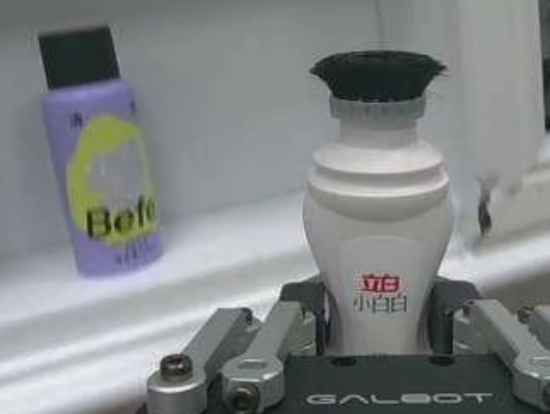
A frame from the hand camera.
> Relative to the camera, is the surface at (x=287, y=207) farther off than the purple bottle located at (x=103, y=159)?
Yes
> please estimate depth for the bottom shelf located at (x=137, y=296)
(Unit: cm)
The bottom shelf located at (x=137, y=296) sits about 33.7 cm away.
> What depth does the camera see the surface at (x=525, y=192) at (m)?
Approximately 0.353 m.
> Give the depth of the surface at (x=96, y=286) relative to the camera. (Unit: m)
Roughly 0.346 m.
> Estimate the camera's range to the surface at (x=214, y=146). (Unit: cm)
41.9 cm, roughly.
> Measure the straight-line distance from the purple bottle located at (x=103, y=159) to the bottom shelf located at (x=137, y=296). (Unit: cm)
About 6.8 cm apart.
